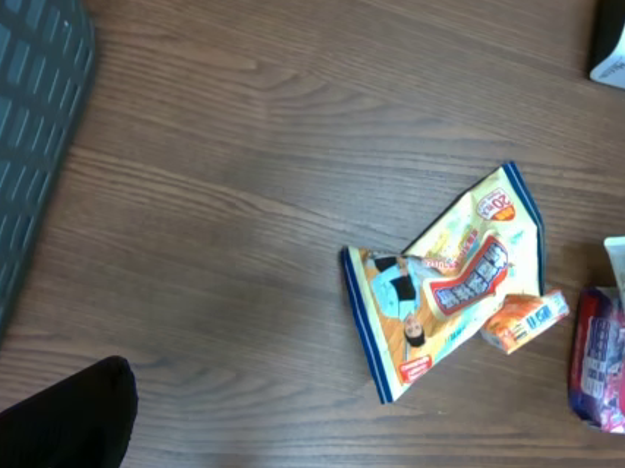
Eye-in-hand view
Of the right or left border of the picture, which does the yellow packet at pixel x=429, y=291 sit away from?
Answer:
left
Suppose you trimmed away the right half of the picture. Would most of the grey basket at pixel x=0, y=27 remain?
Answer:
yes
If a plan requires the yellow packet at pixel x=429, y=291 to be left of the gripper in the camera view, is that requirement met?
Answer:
no
